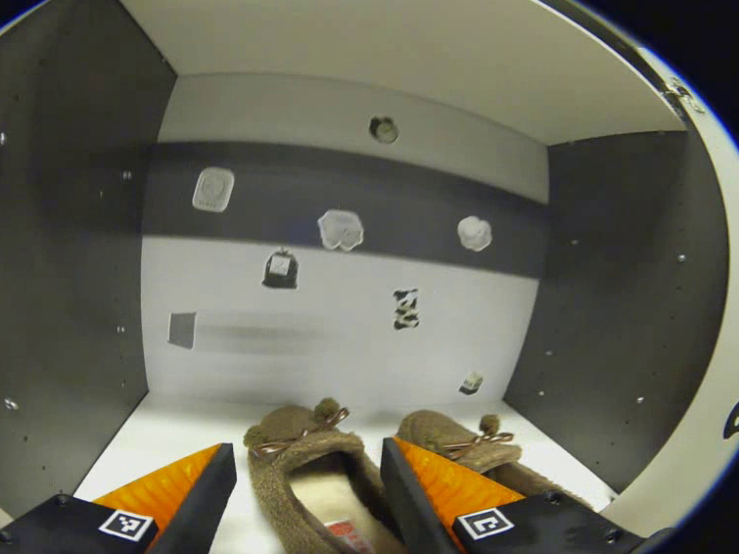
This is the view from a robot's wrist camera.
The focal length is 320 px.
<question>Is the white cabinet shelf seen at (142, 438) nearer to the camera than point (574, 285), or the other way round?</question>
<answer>white cabinet shelf seen at (142, 438)</answer>
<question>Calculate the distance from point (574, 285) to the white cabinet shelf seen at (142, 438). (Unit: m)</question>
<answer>0.552</answer>
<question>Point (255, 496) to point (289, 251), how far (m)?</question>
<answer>0.276</answer>
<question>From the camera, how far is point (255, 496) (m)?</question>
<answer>0.183</answer>
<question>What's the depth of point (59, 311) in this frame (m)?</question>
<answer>0.133</answer>
